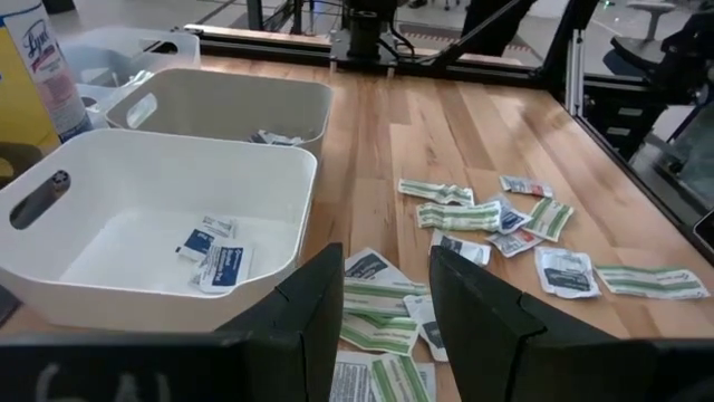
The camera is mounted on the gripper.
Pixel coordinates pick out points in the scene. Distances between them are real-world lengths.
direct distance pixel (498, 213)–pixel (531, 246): 44 millimeters.
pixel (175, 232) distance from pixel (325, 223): 132 millimeters.
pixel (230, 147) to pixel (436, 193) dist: 220 millimeters.
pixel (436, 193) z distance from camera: 399 millimeters.
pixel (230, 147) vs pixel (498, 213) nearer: Pixel (230, 147).
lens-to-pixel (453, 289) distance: 86 millimeters.
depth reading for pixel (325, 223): 349 millimeters.
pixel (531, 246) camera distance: 347 millimeters.
